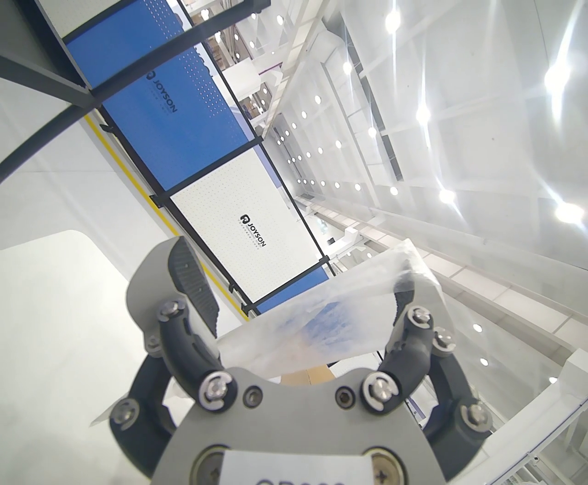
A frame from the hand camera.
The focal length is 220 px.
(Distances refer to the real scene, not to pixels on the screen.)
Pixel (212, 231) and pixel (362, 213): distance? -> approx. 1157.9cm
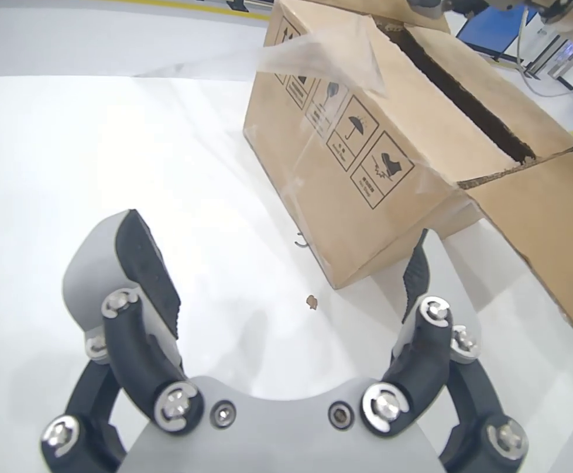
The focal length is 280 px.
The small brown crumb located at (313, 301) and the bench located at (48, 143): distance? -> approx. 31.1cm
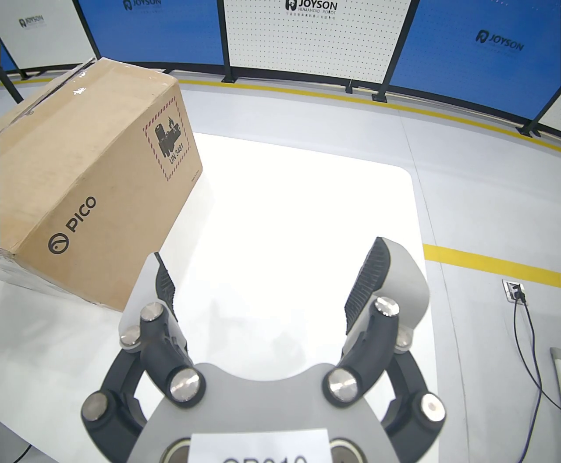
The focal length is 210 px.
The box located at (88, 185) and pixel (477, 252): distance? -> approx. 148.6cm
